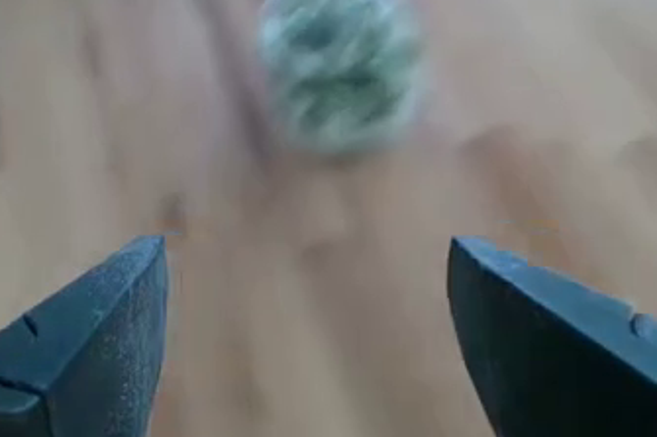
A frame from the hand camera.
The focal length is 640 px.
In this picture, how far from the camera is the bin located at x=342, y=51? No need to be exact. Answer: about 43 cm
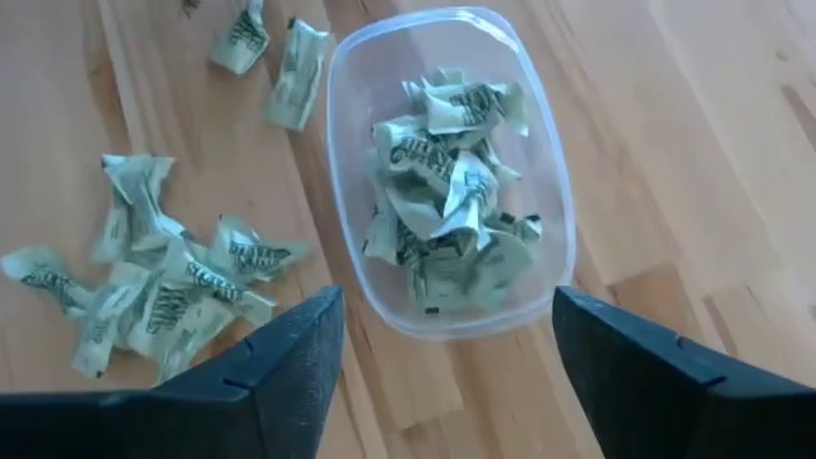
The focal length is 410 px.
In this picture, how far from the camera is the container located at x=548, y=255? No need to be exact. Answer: about 22 cm
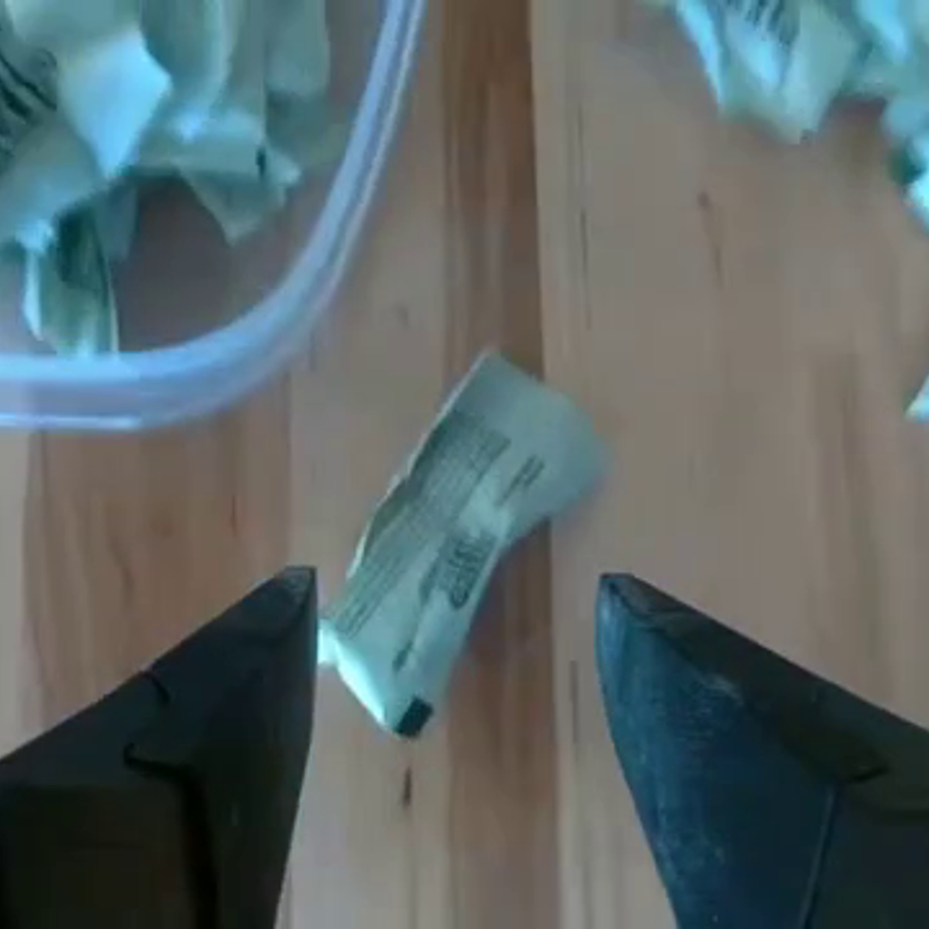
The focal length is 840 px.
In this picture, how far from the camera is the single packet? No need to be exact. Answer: about 14 cm
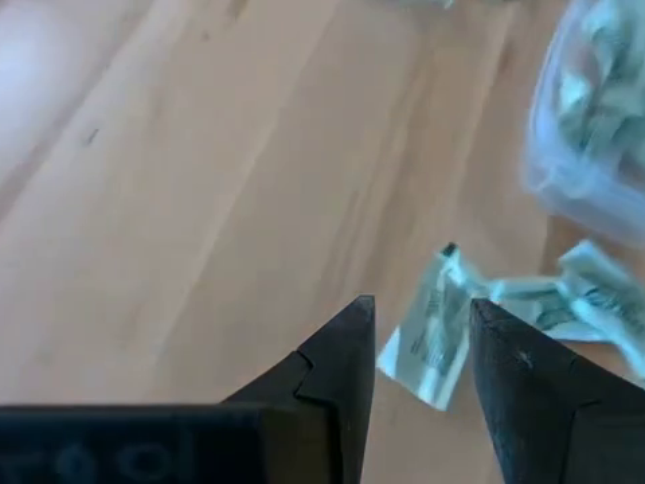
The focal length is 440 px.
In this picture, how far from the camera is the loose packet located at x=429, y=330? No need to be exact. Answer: about 17 cm
